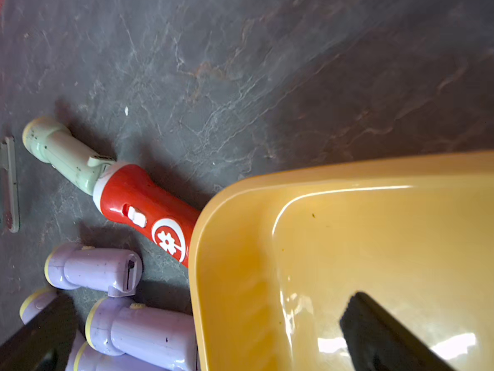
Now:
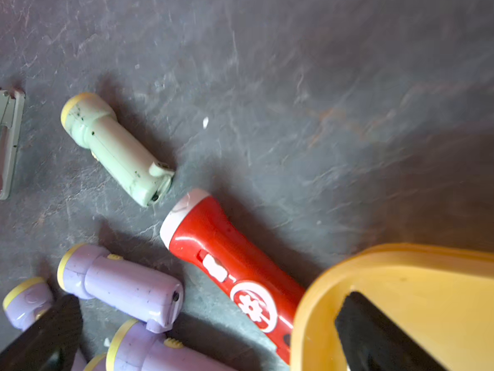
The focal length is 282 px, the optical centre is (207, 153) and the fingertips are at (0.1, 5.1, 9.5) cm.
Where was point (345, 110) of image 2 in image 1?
[209, 62]
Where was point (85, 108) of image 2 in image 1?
[38, 129]
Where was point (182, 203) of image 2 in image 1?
[103, 177]
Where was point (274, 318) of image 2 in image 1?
[182, 248]
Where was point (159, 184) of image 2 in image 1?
[99, 172]
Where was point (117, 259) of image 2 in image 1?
[89, 248]
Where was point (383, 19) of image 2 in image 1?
out of view
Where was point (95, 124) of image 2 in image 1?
[47, 140]
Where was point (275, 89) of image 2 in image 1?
[162, 64]
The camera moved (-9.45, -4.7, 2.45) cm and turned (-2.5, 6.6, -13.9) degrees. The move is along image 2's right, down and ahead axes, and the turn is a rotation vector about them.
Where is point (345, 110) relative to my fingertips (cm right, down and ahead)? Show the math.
Same point in image 1: (209, 62)
Lens distortion: small
Without the rotation = (209, 62) rotated by (2.5, -6.6, 13.9) degrees = (200, 47)
Parallax in x = 200 - 345 = -145 px
Pixels from centre = 200 - 207 = -7 px
Depth = (focal length · move right - pixels from centre · move ahead) / parallax = (282 · (-9.45) - (-7) · 2.45) / (-145) = (-2664.9 - (-17.15)) / (-145) = -2647.75 / (-145) = 18.3 cm
Right of the camera ≈ 8.9 cm
Down from the camera ≈ -2.5 cm
Offset = (right, down, depth) - fingertips = (8.9, -2.5, 18.3) - (0.1, 5.1, 9.5) = (8.8, -7.6, 8.8) cm
Between the fingers? no
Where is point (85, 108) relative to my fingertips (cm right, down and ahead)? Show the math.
Same point in image 1: (38, 129)
Lens distortion: small
Without the rotation = (38, 129) rotated by (2.5, -6.6, 13.9) degrees = (3, 67)
Parallax in x = 3 - 85 = -82 px
Pixels from centre = 3 - 207 = -204 px
Depth = (focal length · move right - pixels from centre · move ahead) / parallax = (282 · (-9.45) - (-204) · 2.45) / (-82) = (-2664.9 - (-499.8)) / (-82) = -2165.1 / (-82) = 26.4 cm
Right of the camera ≈ -11.4 cm
Down from the camera ≈ -3.8 cm
Offset = (right, down, depth) - fingertips = (-11.4, -3.8, 26.4) - (0.1, 5.1, 9.5) = (-11.5, -8.9, 16.9) cm
Between the fingers? no
